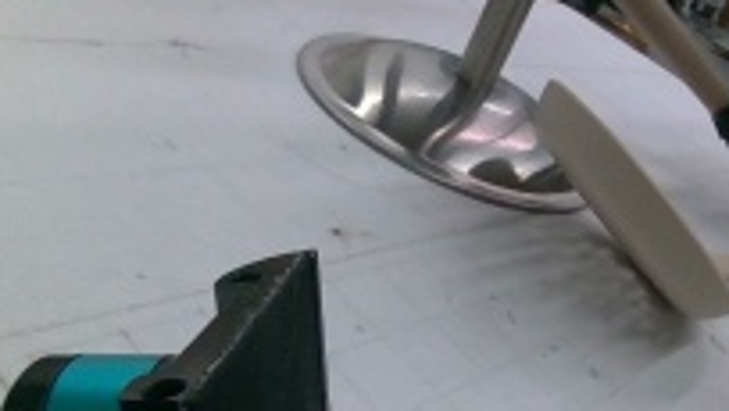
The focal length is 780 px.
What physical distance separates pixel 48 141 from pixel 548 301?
0.157 meters

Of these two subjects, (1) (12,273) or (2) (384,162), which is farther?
(2) (384,162)

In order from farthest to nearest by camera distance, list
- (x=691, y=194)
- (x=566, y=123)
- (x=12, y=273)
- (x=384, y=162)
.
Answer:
(x=691, y=194)
(x=384, y=162)
(x=566, y=123)
(x=12, y=273)

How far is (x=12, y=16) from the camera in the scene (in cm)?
29.0

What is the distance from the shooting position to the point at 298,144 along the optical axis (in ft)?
0.938

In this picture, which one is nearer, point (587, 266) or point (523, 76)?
point (587, 266)

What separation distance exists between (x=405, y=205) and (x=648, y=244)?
8.6cm

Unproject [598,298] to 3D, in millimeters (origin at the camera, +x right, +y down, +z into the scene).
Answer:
(84, 33, 268)

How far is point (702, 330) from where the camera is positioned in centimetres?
27.5

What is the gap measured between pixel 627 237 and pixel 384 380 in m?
0.097

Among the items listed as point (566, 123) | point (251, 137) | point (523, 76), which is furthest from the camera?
point (523, 76)

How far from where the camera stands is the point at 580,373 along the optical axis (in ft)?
0.743

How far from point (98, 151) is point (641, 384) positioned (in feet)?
0.577

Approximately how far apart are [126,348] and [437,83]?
0.724ft

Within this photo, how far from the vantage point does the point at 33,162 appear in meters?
0.223

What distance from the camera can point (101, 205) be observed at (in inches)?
8.54

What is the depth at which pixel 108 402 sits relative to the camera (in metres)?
0.077

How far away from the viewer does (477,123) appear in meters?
0.342

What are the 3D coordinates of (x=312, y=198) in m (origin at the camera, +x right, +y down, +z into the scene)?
(-0.015, -0.002, 0.257)

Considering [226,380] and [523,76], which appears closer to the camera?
[226,380]

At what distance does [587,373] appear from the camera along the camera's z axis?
227 mm

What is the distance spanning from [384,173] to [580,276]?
0.082 meters

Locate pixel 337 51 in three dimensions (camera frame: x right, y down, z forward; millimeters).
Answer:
(-10, -68, 361)
